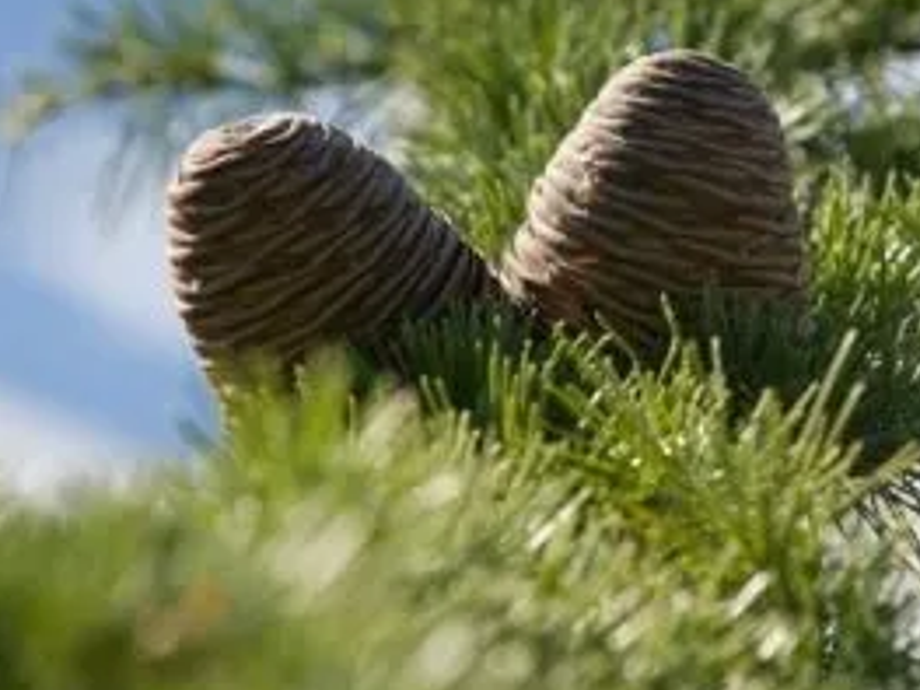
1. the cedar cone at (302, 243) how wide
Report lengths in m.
0.060
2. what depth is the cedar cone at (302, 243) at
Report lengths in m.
0.703
